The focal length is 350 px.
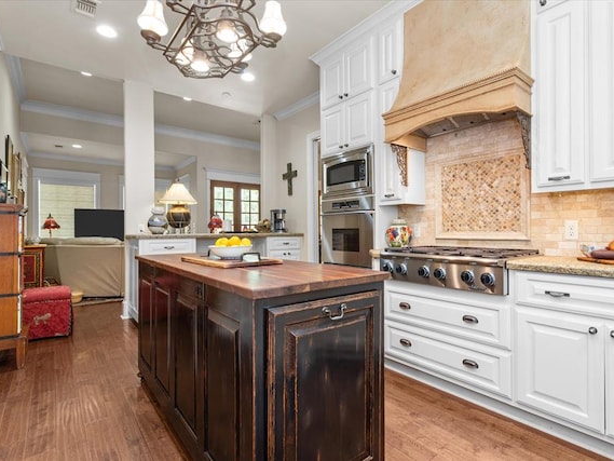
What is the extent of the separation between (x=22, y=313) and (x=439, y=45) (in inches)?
163

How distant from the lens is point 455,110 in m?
2.30

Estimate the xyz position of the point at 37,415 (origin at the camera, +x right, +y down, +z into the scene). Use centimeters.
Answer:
(-156, 107, 211)

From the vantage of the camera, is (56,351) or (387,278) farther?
(56,351)

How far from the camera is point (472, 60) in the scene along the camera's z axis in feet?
7.56

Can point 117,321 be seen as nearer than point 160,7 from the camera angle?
No

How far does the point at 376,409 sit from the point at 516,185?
1.88 m

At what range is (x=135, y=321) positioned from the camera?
407 centimetres

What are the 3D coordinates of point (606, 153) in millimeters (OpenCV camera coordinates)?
(1614, -412, 1829)

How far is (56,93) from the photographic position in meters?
5.42

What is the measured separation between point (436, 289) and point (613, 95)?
1445 millimetres

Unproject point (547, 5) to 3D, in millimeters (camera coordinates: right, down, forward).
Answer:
(1438, -1339, 2044)

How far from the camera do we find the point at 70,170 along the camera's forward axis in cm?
848

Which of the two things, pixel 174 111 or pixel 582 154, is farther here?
pixel 174 111

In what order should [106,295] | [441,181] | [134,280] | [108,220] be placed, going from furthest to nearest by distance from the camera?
1. [108,220]
2. [106,295]
3. [134,280]
4. [441,181]

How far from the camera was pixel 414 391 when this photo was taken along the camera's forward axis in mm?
2363

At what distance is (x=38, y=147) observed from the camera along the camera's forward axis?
7.56 m

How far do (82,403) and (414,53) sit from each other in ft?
11.0

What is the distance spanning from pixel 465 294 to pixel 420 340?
0.50m

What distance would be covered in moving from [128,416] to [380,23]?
3.43 meters

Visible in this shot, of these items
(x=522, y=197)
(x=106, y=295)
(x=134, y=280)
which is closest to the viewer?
(x=522, y=197)

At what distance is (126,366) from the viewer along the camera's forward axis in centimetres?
286

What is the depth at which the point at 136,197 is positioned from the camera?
4405 millimetres
